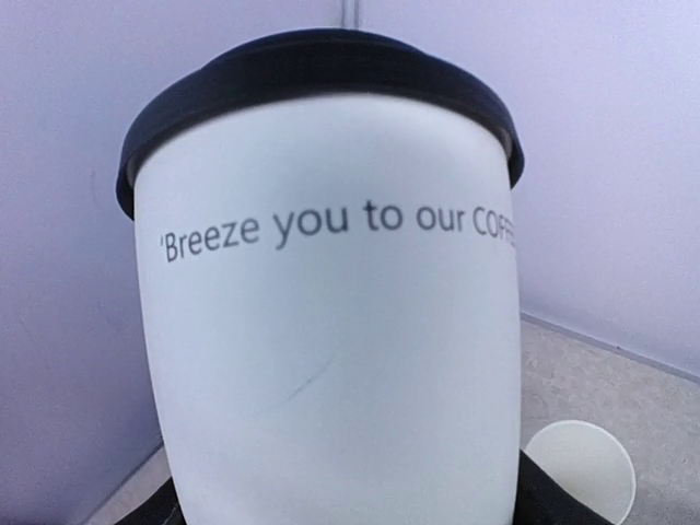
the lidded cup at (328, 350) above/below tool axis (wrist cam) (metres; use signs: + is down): -0.05
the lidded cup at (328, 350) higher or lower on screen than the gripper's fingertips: higher
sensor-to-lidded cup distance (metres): 0.05
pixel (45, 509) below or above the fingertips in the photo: below
